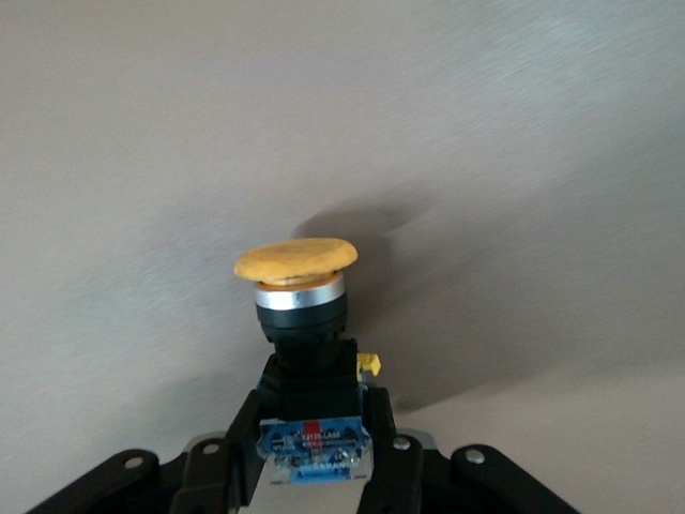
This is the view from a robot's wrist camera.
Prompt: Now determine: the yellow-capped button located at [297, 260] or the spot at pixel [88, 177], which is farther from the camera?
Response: The spot at pixel [88, 177]

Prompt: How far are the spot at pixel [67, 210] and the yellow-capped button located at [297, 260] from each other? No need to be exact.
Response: 117 mm

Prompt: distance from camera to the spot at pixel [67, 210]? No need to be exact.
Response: 171 mm

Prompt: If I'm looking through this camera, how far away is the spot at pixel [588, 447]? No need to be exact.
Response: 159 mm

